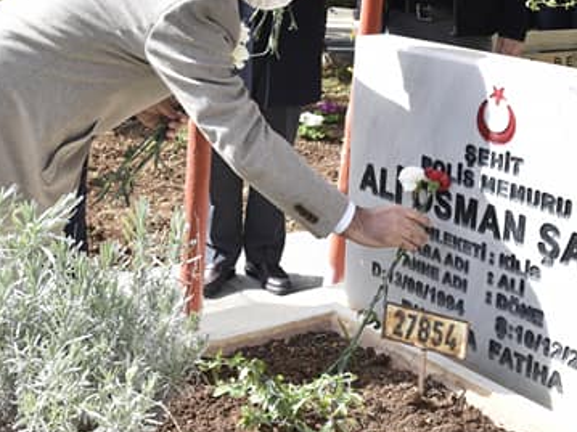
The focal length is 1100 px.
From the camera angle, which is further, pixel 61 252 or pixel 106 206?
pixel 106 206

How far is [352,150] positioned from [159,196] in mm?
3039

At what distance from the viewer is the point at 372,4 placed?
388cm

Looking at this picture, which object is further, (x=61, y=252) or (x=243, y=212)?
(x=243, y=212)

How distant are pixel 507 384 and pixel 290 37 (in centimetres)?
206

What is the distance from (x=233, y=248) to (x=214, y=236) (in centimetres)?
9

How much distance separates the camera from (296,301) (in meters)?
3.06

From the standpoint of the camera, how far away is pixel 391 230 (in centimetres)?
245

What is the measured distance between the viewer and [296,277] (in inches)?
189

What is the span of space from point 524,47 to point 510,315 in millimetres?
2910

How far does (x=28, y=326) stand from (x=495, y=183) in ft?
3.87

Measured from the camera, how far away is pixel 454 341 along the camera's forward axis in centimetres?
244

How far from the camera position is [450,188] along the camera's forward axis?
2735 millimetres

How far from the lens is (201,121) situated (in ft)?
7.78

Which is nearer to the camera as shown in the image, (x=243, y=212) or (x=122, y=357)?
(x=122, y=357)

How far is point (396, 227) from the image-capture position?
8.04 ft

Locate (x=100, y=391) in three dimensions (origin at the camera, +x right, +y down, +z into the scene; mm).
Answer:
(-317, 294, 1858)

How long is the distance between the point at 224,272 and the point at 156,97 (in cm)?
182

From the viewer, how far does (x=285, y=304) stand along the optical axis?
301 cm

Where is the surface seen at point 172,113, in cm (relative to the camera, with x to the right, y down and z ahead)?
(-34, -30, 318)

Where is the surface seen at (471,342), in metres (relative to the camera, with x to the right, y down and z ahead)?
(0.45, 0.31, 2.76)
